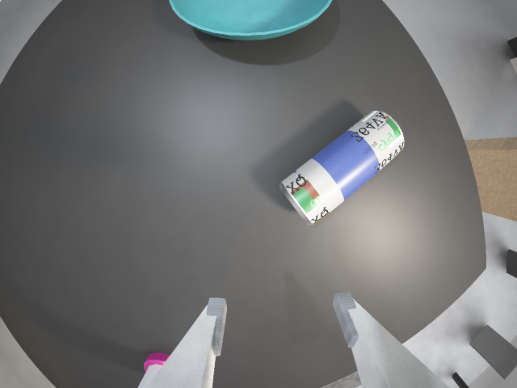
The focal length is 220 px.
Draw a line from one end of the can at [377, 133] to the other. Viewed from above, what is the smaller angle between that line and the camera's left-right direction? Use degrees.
38 degrees
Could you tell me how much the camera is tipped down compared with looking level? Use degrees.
83 degrees
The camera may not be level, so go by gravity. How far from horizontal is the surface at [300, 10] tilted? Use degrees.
37 degrees
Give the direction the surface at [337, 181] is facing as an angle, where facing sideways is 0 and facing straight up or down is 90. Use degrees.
89 degrees
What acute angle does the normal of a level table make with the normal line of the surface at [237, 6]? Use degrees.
0 degrees
